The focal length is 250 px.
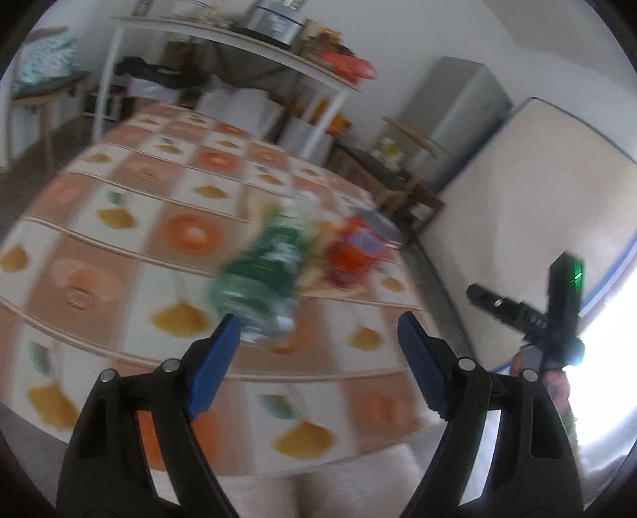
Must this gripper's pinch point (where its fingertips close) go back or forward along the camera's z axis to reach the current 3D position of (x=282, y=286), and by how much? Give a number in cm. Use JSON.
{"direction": "forward", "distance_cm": 4.2}

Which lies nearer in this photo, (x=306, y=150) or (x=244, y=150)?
(x=244, y=150)

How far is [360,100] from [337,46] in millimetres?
663

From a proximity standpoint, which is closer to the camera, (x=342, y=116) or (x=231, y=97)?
(x=231, y=97)

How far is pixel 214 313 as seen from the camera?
193mm

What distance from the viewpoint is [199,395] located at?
6.4 centimetres

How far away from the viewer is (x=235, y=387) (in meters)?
0.156

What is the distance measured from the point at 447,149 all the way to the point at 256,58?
1.779 m

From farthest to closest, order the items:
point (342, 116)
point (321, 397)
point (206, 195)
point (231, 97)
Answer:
1. point (342, 116)
2. point (231, 97)
3. point (206, 195)
4. point (321, 397)

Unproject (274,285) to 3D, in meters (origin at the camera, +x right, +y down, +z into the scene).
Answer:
(-0.032, 0.022, 0.168)

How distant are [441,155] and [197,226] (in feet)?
6.764

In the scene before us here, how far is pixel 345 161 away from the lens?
5.057 feet

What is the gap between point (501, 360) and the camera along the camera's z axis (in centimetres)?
106.9

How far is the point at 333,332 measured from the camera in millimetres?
247

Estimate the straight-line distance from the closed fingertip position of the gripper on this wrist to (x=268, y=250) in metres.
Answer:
0.082

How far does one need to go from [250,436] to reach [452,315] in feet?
5.314

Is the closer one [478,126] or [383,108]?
[478,126]

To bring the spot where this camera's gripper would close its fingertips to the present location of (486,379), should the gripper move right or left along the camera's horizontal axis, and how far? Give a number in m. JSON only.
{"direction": "right", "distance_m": 0.057}

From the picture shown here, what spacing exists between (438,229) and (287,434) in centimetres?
195.0

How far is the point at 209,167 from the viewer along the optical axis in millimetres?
346

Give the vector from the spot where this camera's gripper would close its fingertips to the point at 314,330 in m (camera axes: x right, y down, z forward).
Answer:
(-0.006, 0.042, 0.106)

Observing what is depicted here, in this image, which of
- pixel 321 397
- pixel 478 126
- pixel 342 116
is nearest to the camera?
pixel 321 397

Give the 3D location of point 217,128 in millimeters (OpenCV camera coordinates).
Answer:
(-234, -283, 469)

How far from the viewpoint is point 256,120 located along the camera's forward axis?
1.302 meters

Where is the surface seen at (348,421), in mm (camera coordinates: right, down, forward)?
(25, 147, 177)

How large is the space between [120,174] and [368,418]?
0.400 m

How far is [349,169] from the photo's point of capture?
1548 mm
